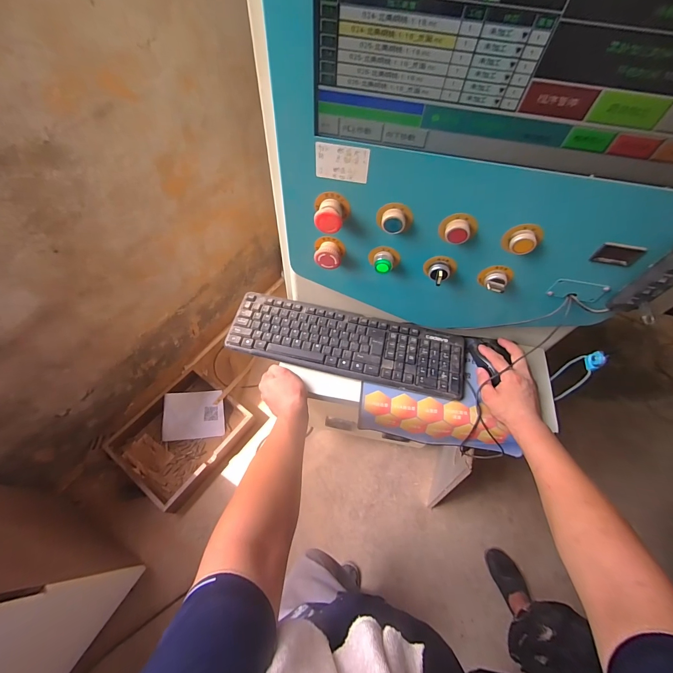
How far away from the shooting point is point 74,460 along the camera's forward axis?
1.284 m

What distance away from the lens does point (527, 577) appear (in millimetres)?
1256

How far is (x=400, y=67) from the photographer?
0.283 meters

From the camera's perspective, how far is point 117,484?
1411 mm

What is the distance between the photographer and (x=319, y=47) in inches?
11.09

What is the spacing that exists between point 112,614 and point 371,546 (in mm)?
934

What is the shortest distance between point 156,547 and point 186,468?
284mm

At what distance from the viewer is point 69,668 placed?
102.8 centimetres

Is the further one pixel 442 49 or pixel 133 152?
pixel 133 152

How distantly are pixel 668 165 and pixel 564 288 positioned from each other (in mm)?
170

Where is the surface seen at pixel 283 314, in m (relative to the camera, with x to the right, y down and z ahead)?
(-0.103, -0.043, 0.622)

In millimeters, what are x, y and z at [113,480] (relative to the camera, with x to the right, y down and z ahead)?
(-974, 630, 1405)

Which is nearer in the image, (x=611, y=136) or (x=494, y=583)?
(x=611, y=136)

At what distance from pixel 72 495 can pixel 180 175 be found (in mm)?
1312

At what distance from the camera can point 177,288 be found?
1.354 m

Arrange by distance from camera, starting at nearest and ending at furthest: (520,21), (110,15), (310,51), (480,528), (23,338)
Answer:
1. (520,21)
2. (310,51)
3. (110,15)
4. (23,338)
5. (480,528)

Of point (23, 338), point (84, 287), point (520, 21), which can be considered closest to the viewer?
point (520, 21)

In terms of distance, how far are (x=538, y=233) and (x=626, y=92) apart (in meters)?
0.141

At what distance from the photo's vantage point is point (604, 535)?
14.10 inches

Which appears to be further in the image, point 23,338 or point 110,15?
point 23,338

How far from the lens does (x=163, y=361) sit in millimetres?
1526

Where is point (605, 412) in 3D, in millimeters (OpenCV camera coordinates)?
(1321, 375, 1580)

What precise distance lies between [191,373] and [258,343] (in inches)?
44.08
